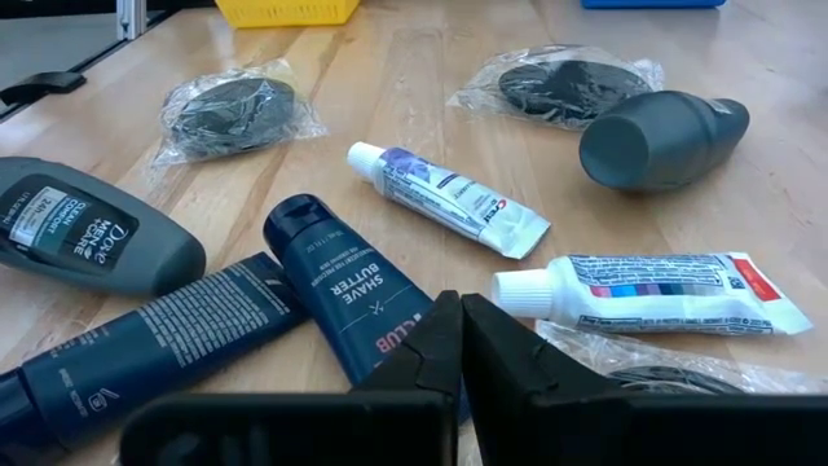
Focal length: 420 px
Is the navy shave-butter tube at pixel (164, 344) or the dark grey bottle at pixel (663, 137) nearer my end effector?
the navy shave-butter tube
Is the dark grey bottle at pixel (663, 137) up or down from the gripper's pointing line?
up
